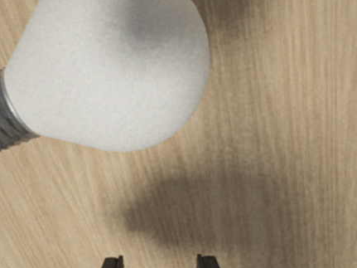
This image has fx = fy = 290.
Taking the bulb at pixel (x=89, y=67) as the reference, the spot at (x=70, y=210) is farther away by 77 millimetres.
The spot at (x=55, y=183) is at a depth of 140 millimetres.
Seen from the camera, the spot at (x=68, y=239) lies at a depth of 152 millimetres.
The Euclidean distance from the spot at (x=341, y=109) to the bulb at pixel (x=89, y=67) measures 121 millimetres.
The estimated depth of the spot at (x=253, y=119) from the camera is 140 millimetres.
